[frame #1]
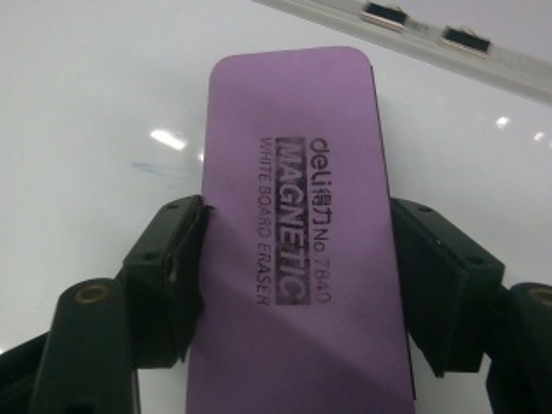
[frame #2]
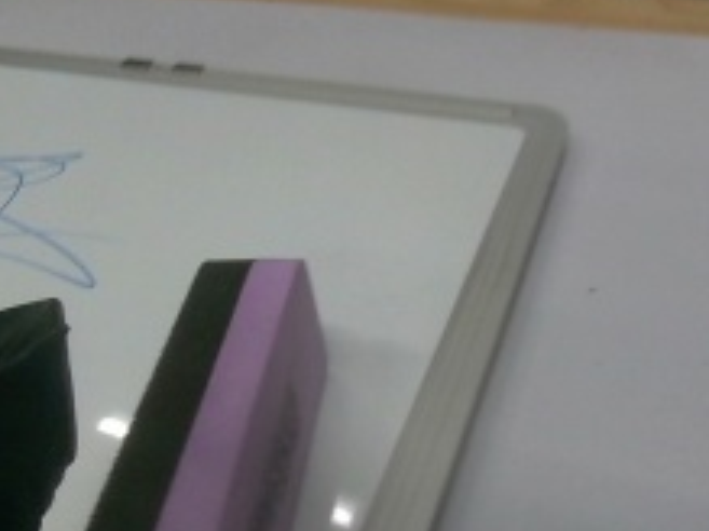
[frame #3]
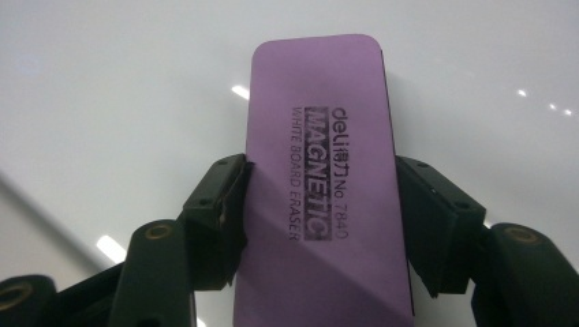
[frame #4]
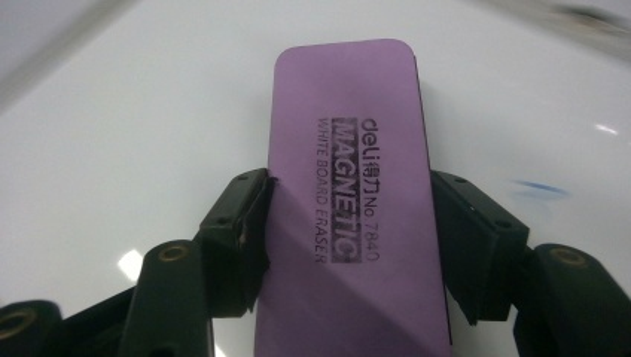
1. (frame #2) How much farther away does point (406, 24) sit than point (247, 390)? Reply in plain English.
I'd say 262 mm.
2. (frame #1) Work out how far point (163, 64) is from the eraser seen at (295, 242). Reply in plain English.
Around 110 mm, point to point.
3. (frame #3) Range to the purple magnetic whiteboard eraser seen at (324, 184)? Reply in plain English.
Looks like 84 mm.
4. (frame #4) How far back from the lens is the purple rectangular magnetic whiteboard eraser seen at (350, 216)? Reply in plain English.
Roughly 83 mm from the viewpoint.
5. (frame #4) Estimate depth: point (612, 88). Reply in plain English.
Maybe 130 mm.
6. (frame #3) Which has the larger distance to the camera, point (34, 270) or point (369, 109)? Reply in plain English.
Point (34, 270), it's more distant.
